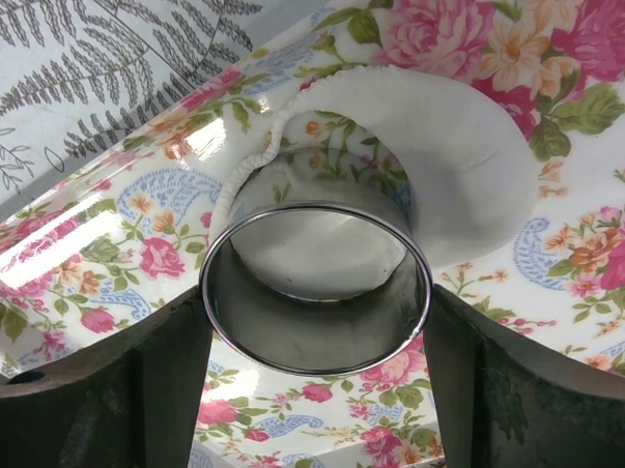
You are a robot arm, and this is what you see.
Camera-to-spot at pixel (x=108, y=432) range?
Answer:
7.6 cm
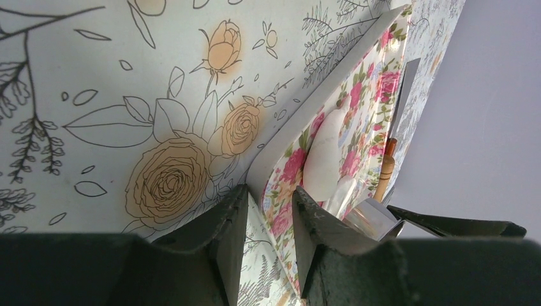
Camera-to-spot at pixel (x=399, y=158) range?
Answer:
67.2 cm
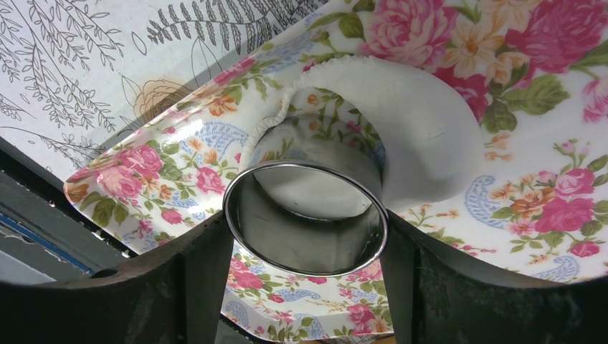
Camera-to-spot at pixel (x=586, y=163) range?
Answer:
12.6 cm
